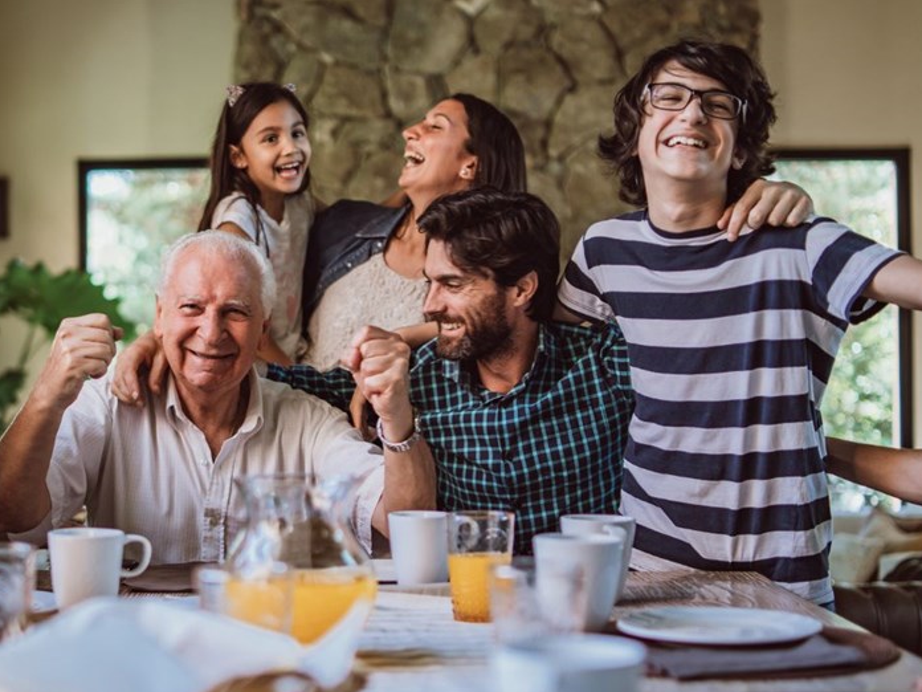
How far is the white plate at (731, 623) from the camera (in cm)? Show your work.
Edge pixels: (615, 621), (821, 631)
Actual span ≈ 20.4 cm
Span in the image = √((821 - 615)² + (631 - 621)²) = 206 px
Focal length ≈ 1360 px
Depth = focal length · actual span / span in the image = 1360 · 20.4 / 206 = 134.7 cm
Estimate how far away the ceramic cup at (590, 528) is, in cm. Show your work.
Edge pixels: (562, 516), (621, 592)
Actual span ≈ 10.3 cm
Span in the image = √((621 - 562)² + (592 - 516)²) = 96 px
Depth = focal length · actual span / span in the image = 1360 · 10.3 / 96 = 145.9 cm
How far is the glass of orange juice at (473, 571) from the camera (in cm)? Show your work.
Edge pixels: (479, 510), (479, 623)
Actual span ≈ 11.9 cm
Span in the image = 623 - 510 = 113 px
Depth = focal length · actual span / span in the image = 1360 · 11.9 / 113 = 143.2 cm
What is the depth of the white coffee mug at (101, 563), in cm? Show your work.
Edge pixels: (48, 561), (151, 561)
Actual span ≈ 10.9 cm
Span in the image = 151 - 48 = 103 px
Depth = focal length · actual span / span in the image = 1360 · 10.9 / 103 = 143.9 cm
